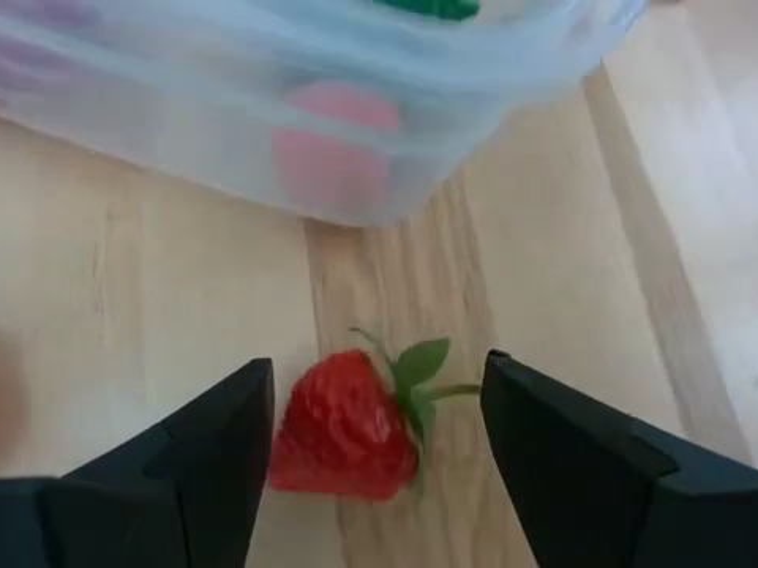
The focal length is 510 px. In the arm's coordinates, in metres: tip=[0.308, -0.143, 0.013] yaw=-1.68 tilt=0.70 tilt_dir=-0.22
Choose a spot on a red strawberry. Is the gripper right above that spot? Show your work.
Red strawberry: pixel (346, 447)
Where the gripper would land: (371, 382)
Error right in the image: about -0.007 m
Error up in the image: about -0.014 m
Image right, in the arm's axes = (cos(yaw), sin(yaw)) = (cos(-1.68), sin(-1.68)) = (-0.109, -0.994)
Image up, in the arm's axes = (-sin(yaw), cos(yaw)) = (0.994, -0.109)
Move = error right * image right + error up * image up = -0.007 * (-0.109, -0.994) + (-0.014) * (0.994, -0.109) = (-0.013, 0.008) m
Target = tip + move = (0.308, -0.143) + (-0.013, 0.008) = (0.295, -0.135) m
Distance to move = sqrt((-0.013)^2 + 0.008^2) = 0.015 m
Lined up (within 0.02 m)? 0.015 < 0.02, so yes
